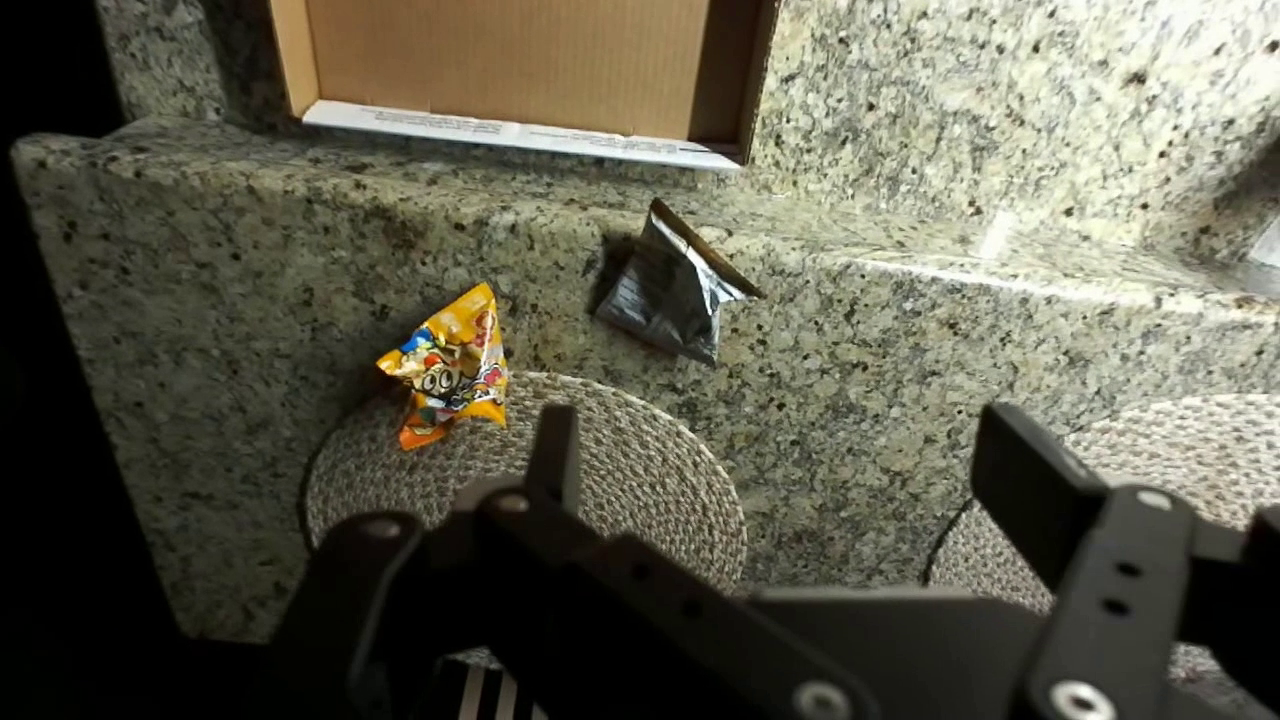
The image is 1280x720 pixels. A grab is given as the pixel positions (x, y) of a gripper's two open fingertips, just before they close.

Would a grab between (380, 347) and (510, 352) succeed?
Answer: Yes

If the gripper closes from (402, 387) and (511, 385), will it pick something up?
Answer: Yes

